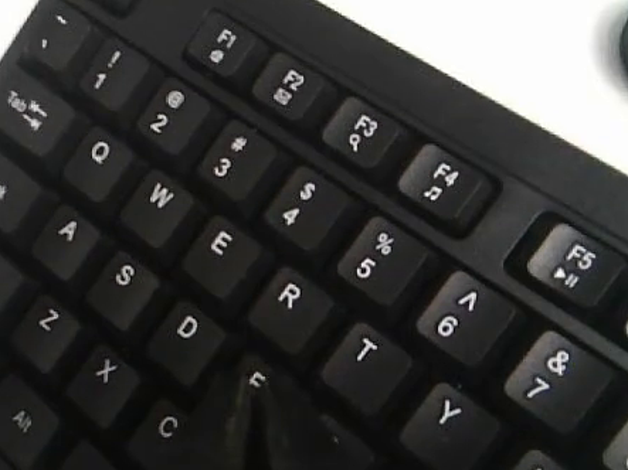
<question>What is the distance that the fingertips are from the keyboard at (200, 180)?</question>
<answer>approx. 2.5 inches</answer>
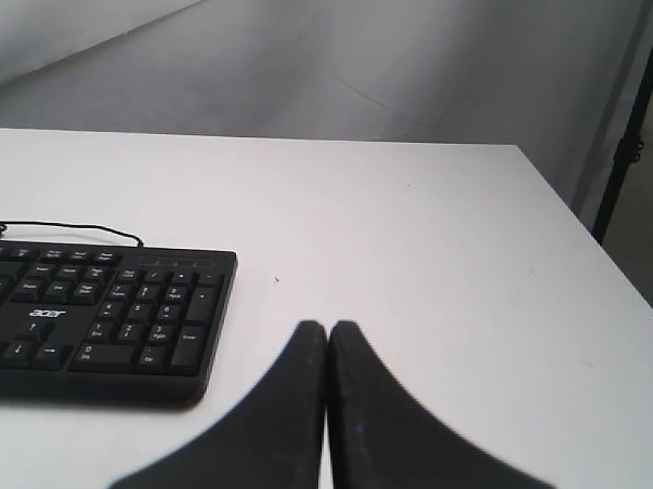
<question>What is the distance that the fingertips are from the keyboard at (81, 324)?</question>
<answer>approx. 11.0 inches</answer>
